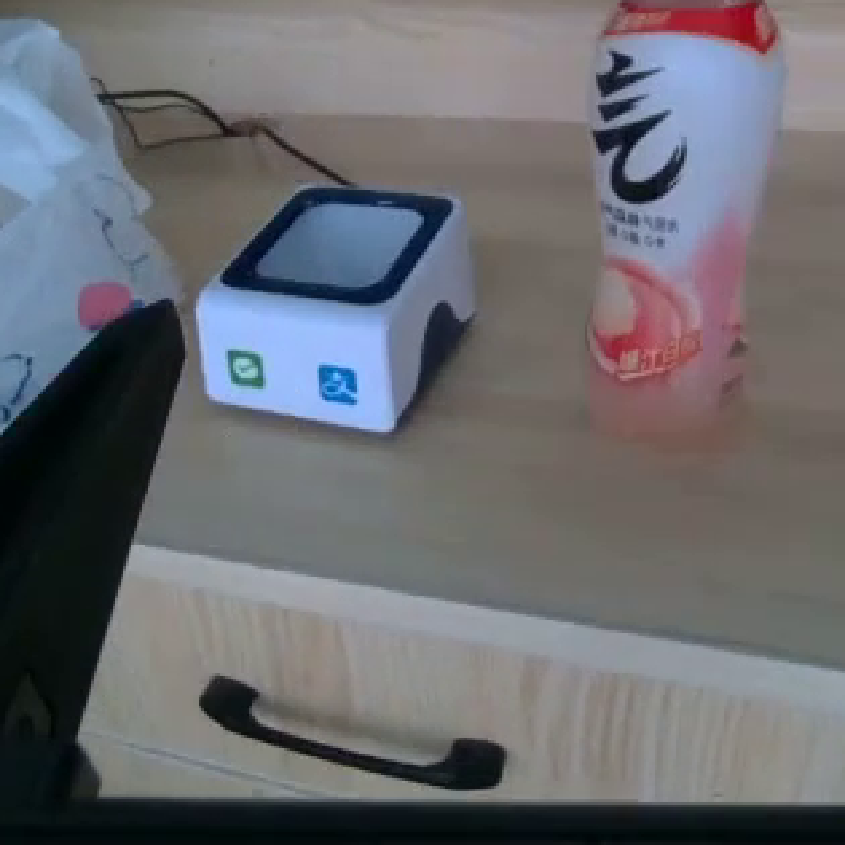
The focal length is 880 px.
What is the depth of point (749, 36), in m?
0.26
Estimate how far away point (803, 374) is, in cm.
40.6
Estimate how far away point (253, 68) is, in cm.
77.2
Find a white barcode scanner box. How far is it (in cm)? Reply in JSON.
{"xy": [339, 307], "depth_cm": 36.1}
